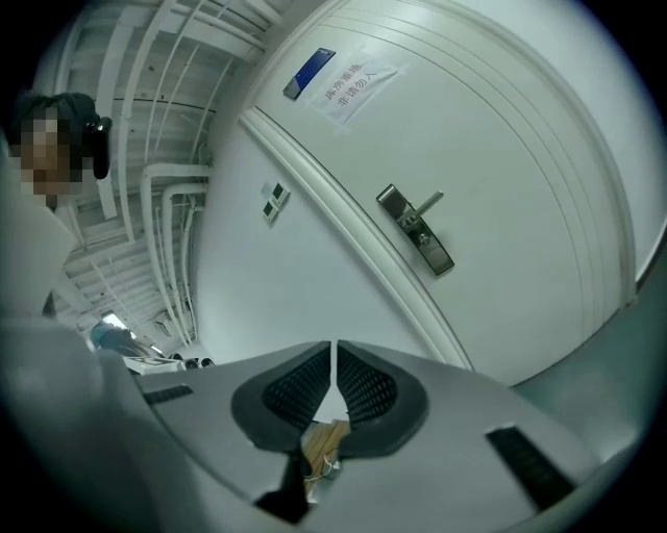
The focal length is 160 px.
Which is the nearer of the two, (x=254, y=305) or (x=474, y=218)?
(x=474, y=218)

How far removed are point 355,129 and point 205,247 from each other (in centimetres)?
168.0

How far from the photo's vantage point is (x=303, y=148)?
569 mm

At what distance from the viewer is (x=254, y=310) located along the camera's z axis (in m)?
1.115

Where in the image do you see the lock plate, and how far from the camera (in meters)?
(416, 231), 0.470 meters

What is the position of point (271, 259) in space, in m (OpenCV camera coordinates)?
(-0.360, -0.027, 0.854)

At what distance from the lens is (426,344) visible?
0.545 metres

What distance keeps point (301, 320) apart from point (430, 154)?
95.3 centimetres

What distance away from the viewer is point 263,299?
1007 mm

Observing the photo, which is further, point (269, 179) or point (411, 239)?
point (269, 179)

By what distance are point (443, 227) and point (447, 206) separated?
0.218 ft

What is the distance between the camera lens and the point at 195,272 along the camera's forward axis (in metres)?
1.791

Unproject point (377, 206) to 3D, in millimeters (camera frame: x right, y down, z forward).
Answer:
(147, -200, 514)

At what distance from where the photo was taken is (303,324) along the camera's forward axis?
0.865m

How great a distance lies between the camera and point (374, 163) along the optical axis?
47.1 centimetres

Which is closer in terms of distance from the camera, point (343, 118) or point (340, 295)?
point (343, 118)

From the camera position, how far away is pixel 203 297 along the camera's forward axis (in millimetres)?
1883

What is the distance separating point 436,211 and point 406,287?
278mm
